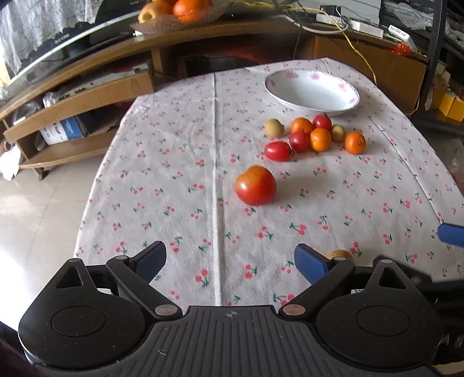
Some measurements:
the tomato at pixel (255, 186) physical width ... 4.2 cm
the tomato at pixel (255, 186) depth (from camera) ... 21.4 cm
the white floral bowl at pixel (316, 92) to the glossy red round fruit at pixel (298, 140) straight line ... 19.1 cm
